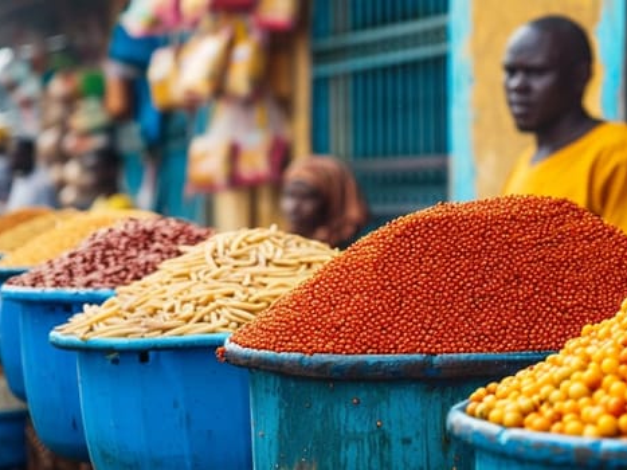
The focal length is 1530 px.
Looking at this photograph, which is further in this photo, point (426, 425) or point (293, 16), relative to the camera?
point (293, 16)

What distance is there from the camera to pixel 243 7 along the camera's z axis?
8909 mm

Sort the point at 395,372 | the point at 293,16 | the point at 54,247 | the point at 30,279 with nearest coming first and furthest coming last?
1. the point at 395,372
2. the point at 30,279
3. the point at 54,247
4. the point at 293,16

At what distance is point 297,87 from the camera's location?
29.9 feet

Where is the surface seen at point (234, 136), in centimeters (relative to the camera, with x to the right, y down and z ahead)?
(-47, -59, 933)

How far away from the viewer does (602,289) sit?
9.30 ft

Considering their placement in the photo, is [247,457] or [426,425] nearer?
[426,425]

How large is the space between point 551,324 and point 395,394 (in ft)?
1.06

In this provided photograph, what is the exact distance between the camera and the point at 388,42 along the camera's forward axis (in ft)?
26.0

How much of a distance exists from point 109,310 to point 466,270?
108 cm

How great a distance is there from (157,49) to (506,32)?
6.39 meters

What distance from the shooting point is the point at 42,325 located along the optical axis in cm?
420

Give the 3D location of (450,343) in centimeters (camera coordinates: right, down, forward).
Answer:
(23, 18, 259)

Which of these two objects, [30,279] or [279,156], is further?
[279,156]

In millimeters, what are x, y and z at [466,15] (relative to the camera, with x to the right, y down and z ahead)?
(669, -964, 6702)

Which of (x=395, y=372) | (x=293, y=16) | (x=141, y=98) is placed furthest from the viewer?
(x=141, y=98)

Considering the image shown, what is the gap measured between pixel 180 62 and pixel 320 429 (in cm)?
770

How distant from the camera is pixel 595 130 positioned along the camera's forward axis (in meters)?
4.98

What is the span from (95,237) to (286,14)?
4150mm

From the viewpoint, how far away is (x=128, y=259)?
4.40m

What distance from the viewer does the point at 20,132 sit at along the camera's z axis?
2392 cm

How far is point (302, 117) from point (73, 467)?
15.8 ft

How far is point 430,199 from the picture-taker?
772 cm
